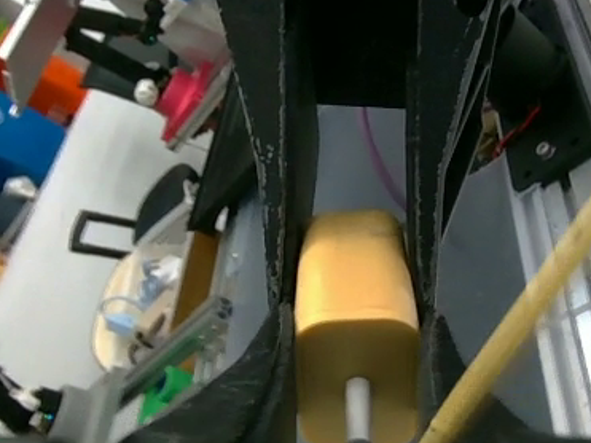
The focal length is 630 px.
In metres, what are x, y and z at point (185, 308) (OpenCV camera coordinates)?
(-0.167, 0.135, 0.999)

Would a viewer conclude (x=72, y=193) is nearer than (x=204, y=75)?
No

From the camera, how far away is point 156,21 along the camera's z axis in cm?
124.3

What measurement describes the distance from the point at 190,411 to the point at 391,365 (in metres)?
0.054

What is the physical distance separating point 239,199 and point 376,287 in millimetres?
806

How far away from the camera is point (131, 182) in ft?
8.598

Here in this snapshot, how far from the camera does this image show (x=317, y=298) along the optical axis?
0.132m

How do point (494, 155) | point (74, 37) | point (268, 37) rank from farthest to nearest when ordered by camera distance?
point (74, 37) > point (494, 155) > point (268, 37)

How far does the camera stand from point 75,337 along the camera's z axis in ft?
7.538

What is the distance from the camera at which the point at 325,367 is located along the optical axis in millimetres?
131

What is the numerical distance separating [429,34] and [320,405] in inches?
3.32

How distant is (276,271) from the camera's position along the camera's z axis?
0.151 metres

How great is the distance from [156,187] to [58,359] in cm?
83.5

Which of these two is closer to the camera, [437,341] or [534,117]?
[437,341]

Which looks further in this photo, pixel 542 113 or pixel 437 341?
pixel 542 113

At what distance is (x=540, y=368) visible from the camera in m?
0.354

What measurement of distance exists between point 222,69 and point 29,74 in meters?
0.490

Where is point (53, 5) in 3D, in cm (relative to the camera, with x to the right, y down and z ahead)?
(-31.7, -28.5, 88.8)

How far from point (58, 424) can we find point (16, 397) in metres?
0.067

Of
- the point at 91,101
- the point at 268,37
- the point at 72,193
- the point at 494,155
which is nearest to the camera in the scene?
the point at 268,37

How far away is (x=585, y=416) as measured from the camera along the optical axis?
1.031 ft

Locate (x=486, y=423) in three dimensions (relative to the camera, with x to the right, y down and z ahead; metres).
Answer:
(0.025, 0.026, 0.078)

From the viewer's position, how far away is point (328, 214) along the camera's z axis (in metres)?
0.158
